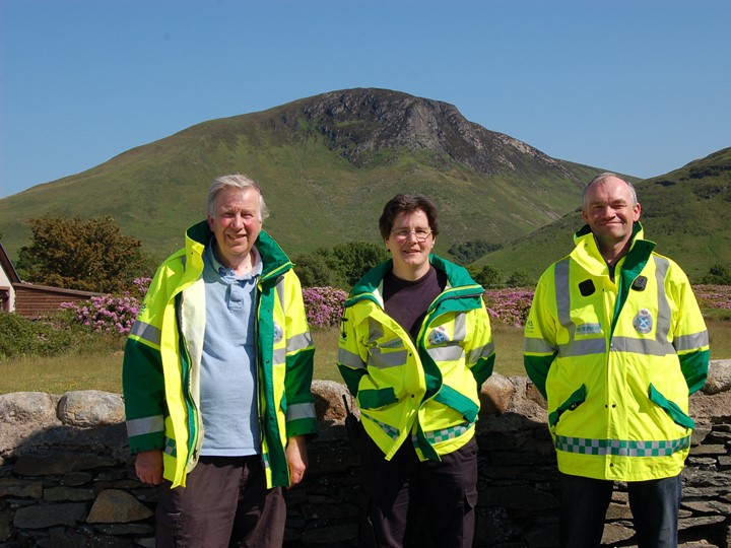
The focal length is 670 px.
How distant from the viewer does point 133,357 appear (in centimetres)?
274

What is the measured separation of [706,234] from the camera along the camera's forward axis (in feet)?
206

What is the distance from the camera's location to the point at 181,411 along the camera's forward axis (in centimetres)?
270

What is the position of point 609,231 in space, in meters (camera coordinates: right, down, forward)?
(1.12, -0.19, 3.05)

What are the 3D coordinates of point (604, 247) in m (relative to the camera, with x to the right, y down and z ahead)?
(1.13, -0.13, 3.14)

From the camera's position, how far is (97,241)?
1359 inches

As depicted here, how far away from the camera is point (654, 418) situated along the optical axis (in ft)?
9.34

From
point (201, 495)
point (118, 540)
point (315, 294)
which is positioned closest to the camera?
point (201, 495)

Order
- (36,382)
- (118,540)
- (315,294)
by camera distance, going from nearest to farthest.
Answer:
1. (118,540)
2. (36,382)
3. (315,294)

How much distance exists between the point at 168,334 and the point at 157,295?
0.62 ft

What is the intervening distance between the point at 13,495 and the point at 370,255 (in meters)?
47.0

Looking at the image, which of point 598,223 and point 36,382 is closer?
point 598,223

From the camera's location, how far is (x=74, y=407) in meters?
3.76

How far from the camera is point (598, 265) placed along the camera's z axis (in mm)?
3025

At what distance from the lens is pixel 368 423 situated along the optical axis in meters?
3.05

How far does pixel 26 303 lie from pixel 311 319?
68.8ft

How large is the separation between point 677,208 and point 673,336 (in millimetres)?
73350

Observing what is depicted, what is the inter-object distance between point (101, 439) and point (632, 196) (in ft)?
9.99

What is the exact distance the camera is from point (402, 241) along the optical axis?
310 cm

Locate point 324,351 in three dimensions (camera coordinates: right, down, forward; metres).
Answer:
(-0.53, 1.01, 8.68)

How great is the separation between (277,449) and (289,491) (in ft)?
3.60

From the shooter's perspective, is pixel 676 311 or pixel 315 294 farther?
pixel 315 294

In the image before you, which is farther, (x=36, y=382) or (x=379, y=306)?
(x=36, y=382)
